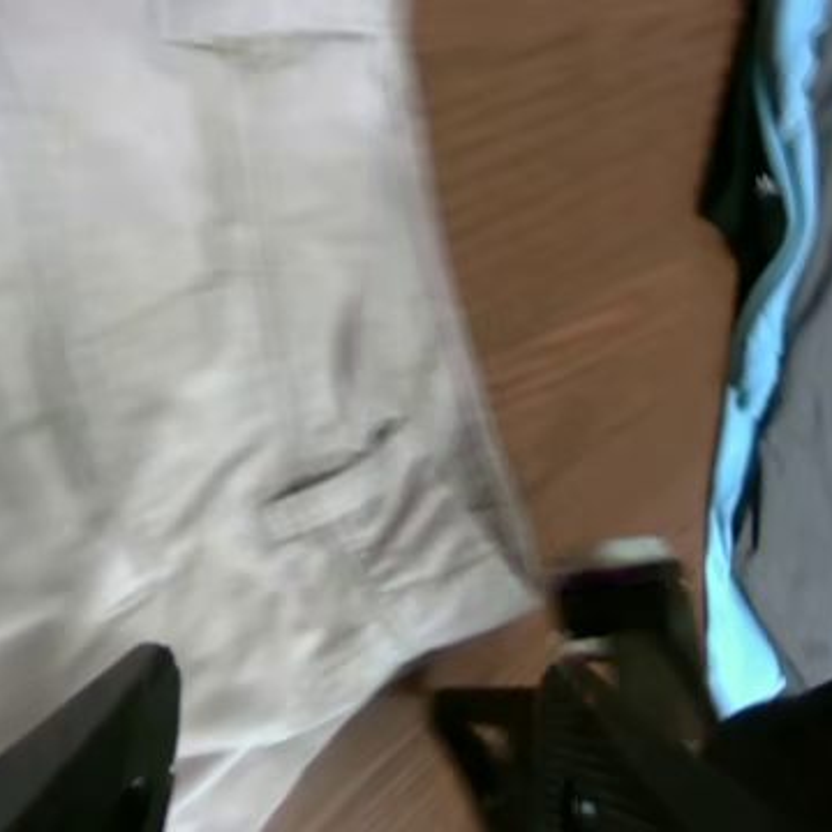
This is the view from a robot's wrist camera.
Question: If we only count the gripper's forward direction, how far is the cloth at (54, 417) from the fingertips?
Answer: about 0.122 m

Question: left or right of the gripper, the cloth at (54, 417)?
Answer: left

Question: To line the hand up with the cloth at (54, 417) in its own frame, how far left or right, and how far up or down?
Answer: left 0.088 m; down 0.022 m

